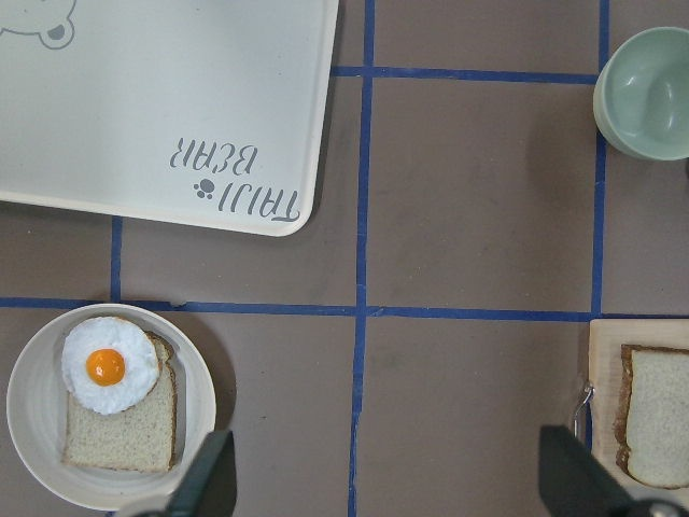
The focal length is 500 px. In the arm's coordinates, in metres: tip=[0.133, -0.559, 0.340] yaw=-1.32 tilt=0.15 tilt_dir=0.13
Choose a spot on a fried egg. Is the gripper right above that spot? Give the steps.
Fried egg: at (111, 371)
Going straight down, the gripper lands at: (354, 330)
Offset right in the image: about -0.229 m
Offset up in the image: about -0.029 m
Image right, in the arm's axes = (cos(yaw), sin(yaw)) = (cos(-1.32), sin(-1.32)) = (0.248, -0.969)
Image up, in the arm's axes = (-sin(yaw), cos(yaw)) = (0.969, 0.248)
Move = offset right * image right + offset up * image up = -0.229 * (0.248, -0.969) + (-0.029) * (0.969, 0.248) = (-0.085, 0.215) m
Target = tip + move = (0.133, -0.559) + (-0.085, 0.215) = (0.048, -0.344) m
Distance to move = sqrt((-0.085)^2 + 0.215^2) = 0.231 m
Lined up (within 0.02 m)? 0.231 >= 0.02, so no
